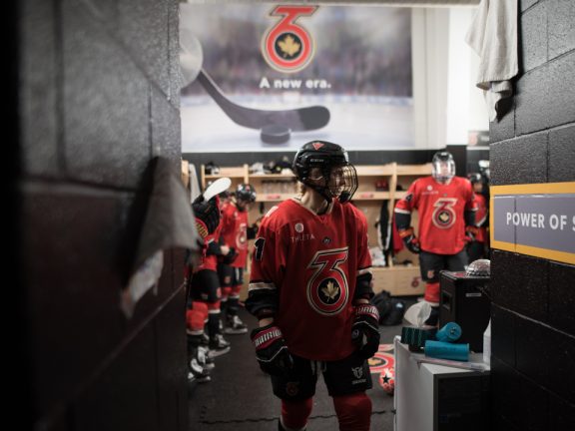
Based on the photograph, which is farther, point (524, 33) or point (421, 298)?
point (421, 298)

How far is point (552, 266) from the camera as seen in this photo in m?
1.86

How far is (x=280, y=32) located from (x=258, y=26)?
39cm

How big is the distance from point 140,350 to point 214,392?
3070mm

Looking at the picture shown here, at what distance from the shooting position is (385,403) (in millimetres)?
3540

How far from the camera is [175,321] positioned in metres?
1.40

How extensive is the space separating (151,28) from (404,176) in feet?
25.3

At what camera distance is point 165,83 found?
1.30 metres

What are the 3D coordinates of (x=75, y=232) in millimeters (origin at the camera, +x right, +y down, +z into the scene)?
(-288, 24, 664)

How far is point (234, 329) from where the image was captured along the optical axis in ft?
19.0

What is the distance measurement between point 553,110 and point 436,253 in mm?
3554

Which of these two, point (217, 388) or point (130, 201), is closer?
point (130, 201)

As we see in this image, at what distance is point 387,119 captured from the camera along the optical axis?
8.44m

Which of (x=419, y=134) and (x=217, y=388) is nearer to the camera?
(x=217, y=388)

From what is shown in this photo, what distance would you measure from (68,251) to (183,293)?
97cm

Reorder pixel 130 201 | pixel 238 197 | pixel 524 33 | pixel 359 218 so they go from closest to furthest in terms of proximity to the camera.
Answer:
pixel 130 201, pixel 524 33, pixel 359 218, pixel 238 197

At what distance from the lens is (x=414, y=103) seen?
8.37 metres

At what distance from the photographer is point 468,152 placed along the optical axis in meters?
8.01

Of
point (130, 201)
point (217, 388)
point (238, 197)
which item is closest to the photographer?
point (130, 201)

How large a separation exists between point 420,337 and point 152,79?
2065mm

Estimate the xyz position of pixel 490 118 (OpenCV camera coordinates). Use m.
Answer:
(0.98, -0.47, 2.29)

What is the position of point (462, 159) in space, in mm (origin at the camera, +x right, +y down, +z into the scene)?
(2872, -924, 7794)

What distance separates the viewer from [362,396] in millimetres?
2274
